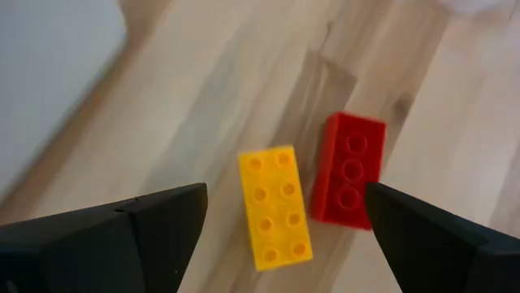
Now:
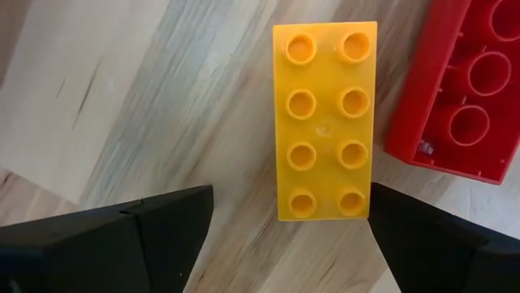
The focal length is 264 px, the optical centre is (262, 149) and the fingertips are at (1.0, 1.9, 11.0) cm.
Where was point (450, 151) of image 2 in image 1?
[341, 213]
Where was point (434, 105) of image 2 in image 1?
[328, 186]
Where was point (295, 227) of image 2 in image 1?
[256, 279]
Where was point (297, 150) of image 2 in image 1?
[262, 222]
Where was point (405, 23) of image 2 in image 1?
[313, 138]
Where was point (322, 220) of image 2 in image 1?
[282, 266]
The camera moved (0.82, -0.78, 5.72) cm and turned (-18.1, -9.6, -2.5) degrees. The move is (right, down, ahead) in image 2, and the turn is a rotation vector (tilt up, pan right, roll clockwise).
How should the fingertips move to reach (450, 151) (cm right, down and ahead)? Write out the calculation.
Same point in image 1: (341, 213)
Lens distortion: small
Corrected for the turn = (341, 213) rotated by (18.1, 9.6, 2.5) degrees = (388, 134)
Disparity in x = 388 - 450 = -62 px
Pixels from centre = 388 - 262 = 126 px
Depth = (focal length · move right - pixels from centre · move ahead) / disparity = (264 · 0.82 - 126 · 5.72) / (-62) = (216.48 - 720.72) / (-62) = -504.24 / (-62) = 8.1 cm
Right of the camera = (x - centre x) · depth / focal length = (450 - 262) · 8.1 / 264 = 5.8 cm
Down from the camera = (y - centre y) · depth / focal length = (151 - 149) · 8.1 / 264 = 0.1 cm
Offset = (right, down, depth) - fingertips = (5.8, 0.1, 8.1) - (1.0, 1.9, 11.0) = (4.8, -1.8, -2.9) cm
Would the fingertips close on that exact spot? no
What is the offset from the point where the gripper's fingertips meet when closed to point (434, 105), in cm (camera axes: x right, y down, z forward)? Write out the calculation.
Same point in image 1: (328, 186)
Lens distortion: small
Corrected for the turn = (328, 186) rotated by (18.1, 9.6, 2.5) degrees = (378, 105)
Disparity in x = 378 - 434 = -56 px
Pixels from centre = 378 - 262 = 116 px
Depth = (focal length · move right - pixels from centre · move ahead) / disparity = (264 · 0.82 - 116 · 5.72) / (-56) = (216.48 - 663.52) / (-56) = -447.04 / (-56) = 8.0 cm
Right of the camera = (x - centre x) · depth / focal length = (434 - 262) · 8.0 / 264 = 5.2 cm
Down from the camera = (y - centre y) · depth / focal length = (105 - 149) · 8.0 / 264 = -1.3 cm
Offset = (right, down, depth) - fingertips = (5.2, -1.3, 8.0) - (1.0, 1.9, 11.0) = (4.2, -3.2, -3.0) cm
Would the fingertips close on that exact spot? no
